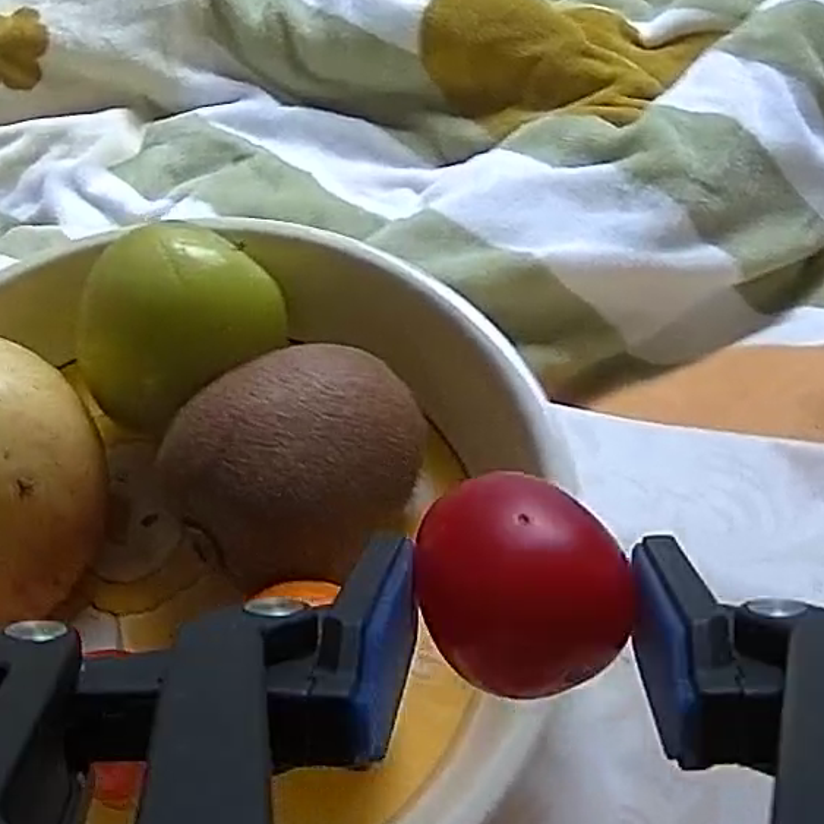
Planning a pinch grasp on the tomato near (529, 600): how wide is it, in cm? Number only. Answer: 2.5
What is the Euclidean distance between the green apple near (179, 309) and the tomato near (529, 600), in cm? Number only. Answer: 15.2
